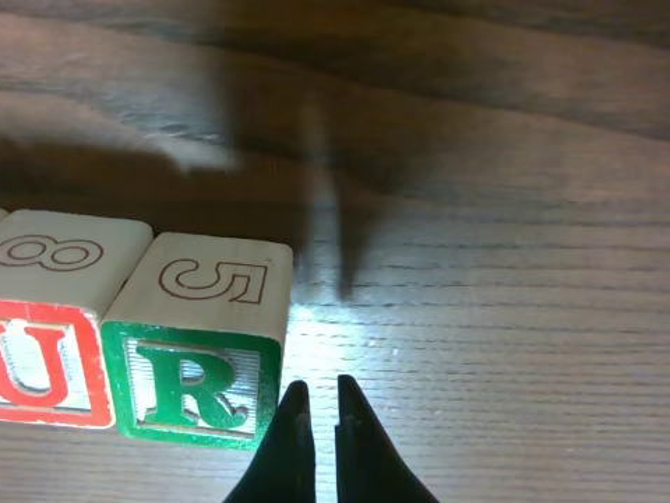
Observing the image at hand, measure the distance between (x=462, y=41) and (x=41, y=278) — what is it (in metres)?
0.083

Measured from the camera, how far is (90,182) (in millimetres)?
90

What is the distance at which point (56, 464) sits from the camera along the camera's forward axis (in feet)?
0.452

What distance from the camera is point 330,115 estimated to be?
8.5 cm

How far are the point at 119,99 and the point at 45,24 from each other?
0.054 feet

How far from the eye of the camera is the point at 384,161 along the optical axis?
0.090m

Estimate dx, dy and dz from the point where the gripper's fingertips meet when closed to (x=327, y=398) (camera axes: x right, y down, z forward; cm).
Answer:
(0.3, 0.6, 2.9)

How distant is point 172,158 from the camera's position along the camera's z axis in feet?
0.290

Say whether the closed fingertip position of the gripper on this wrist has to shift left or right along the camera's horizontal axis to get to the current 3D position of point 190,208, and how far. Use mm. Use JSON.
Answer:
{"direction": "left", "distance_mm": 25}

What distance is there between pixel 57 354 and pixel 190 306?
0.078 feet

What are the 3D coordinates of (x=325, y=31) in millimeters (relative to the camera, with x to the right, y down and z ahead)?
(-2, -38, 78)

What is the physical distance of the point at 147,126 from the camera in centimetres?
8.5

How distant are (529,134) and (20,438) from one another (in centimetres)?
16.0

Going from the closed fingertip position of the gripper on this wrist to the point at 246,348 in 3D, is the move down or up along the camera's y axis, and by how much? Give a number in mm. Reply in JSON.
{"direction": "up", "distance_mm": 18}

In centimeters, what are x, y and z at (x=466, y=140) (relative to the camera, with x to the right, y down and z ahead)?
(2.5, -2.1, 8.8)

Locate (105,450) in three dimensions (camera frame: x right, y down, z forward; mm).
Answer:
(-70, 61, 135)

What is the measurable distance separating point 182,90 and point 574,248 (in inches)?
3.46

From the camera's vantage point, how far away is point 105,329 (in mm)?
72

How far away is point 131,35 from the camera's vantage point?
0.251 ft

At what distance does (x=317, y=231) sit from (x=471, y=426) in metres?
0.077

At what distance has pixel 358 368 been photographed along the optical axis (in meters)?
0.119

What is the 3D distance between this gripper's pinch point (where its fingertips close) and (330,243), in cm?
3.7

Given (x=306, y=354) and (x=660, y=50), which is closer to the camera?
(x=660, y=50)

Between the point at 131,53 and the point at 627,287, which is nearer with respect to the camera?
the point at 131,53
